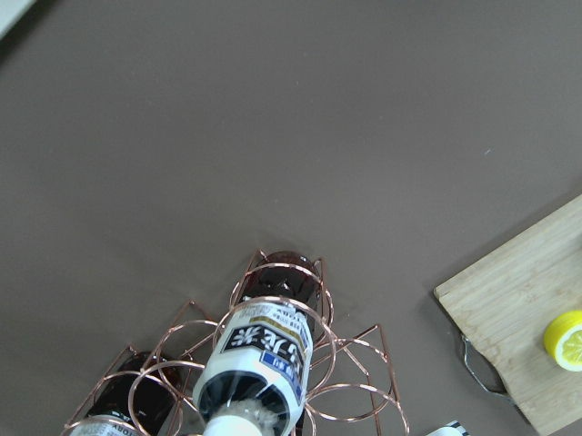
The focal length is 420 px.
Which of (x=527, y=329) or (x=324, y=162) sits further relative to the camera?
(x=527, y=329)

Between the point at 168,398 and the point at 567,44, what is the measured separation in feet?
1.464

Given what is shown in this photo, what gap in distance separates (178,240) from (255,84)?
0.155m

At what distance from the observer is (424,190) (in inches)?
14.74

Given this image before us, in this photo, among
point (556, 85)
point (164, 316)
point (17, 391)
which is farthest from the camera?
point (17, 391)

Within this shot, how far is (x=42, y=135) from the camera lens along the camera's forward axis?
0.346 metres

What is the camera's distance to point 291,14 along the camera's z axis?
1.053 feet

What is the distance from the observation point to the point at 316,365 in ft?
1.434

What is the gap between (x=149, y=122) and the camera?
0.346 meters

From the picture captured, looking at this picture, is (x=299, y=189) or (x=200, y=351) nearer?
(x=299, y=189)

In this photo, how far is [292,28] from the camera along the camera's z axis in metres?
0.324

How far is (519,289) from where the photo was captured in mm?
401

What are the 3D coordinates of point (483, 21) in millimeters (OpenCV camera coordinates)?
(149, -153, 327)

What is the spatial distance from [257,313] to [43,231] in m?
0.252

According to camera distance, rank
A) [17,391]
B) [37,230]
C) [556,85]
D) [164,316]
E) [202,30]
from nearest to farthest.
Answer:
[202,30], [556,85], [37,230], [164,316], [17,391]

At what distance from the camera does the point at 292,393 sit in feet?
0.658

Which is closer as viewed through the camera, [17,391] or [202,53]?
[202,53]

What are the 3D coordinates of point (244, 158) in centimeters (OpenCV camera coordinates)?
(-4.1, -5.0, 35.9)

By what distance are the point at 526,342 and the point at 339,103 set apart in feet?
1.002

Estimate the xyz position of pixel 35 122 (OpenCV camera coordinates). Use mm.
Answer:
(-210, -77, 342)

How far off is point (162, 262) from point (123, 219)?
2.06 inches

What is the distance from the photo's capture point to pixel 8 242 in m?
0.380
